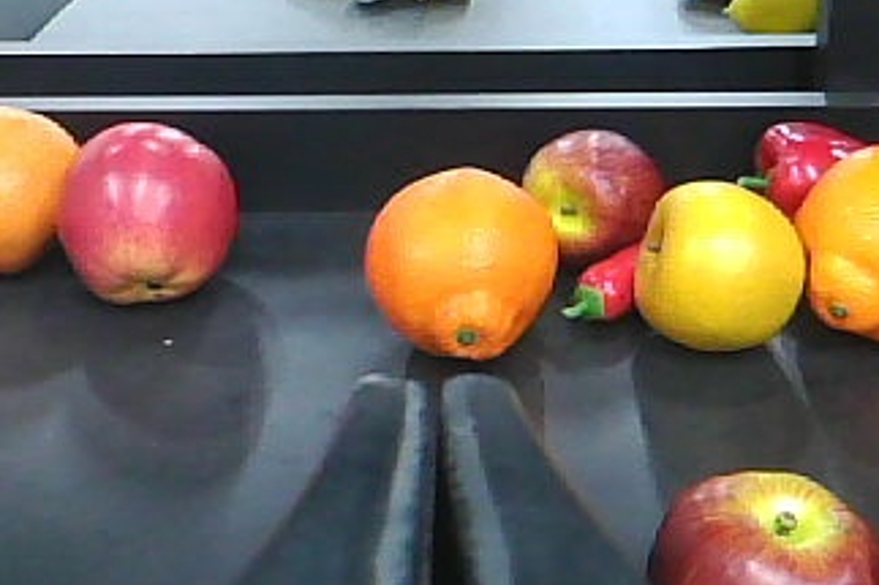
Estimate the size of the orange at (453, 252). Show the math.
Real size ~ 9.5 cm
Endpoints: (395, 194), (530, 329)
Size in the image = sqrt((530 - 395)**2 + (329 - 194)**2) = 191 px
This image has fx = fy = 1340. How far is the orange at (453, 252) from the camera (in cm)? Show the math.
Depth = focal length * real size / size in the image = 1340 * 9.5 / 191 = 66.6 cm
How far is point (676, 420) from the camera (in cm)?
62.5
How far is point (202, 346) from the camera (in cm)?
70.1
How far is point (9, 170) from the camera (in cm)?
74.4
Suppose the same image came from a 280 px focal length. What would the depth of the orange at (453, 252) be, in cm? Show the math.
Depth = focal length * real size / size in the image = 280 * 9.5 / 191 = 13.9 cm
